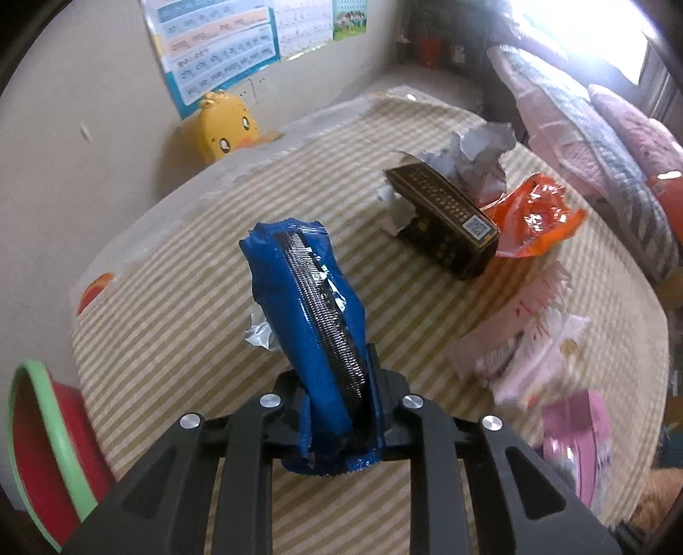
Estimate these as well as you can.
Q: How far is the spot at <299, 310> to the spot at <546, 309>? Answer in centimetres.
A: Somewhere around 14.8 centimetres.
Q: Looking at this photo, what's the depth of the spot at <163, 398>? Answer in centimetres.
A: The camera is 13.3 centimetres from the spot at <163, 398>.
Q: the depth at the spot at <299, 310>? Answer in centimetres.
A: It's about 9.4 centimetres away.
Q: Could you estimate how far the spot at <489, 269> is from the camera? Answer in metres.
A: 0.172 metres from the camera.
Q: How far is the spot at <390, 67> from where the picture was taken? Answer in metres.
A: It's roughly 1.375 metres from the lens.
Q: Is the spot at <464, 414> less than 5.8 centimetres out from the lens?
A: nope
